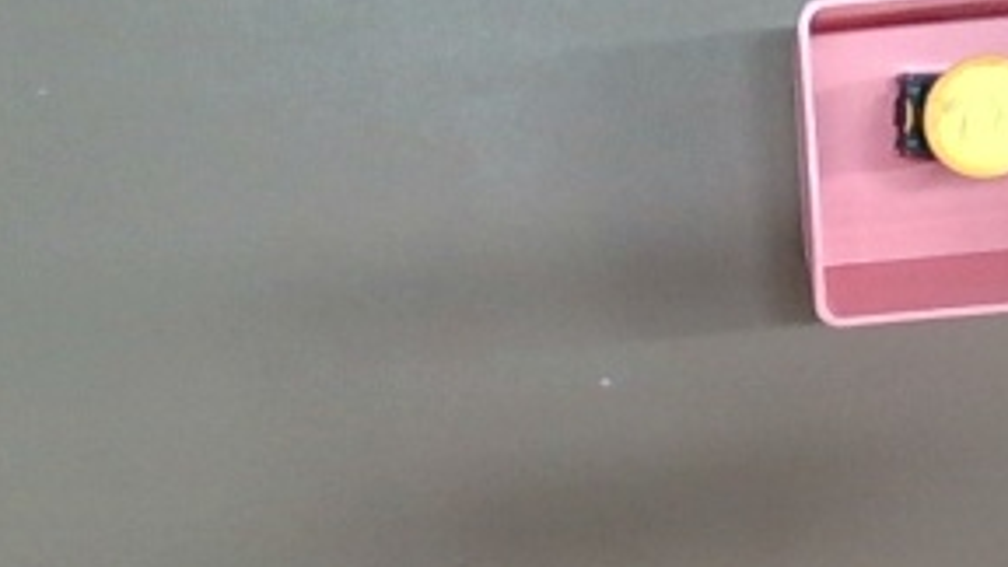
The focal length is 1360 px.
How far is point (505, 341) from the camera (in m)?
0.53
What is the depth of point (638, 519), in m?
0.55
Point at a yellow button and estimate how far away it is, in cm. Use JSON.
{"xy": [985, 117], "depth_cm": 43.4}
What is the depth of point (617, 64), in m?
0.51
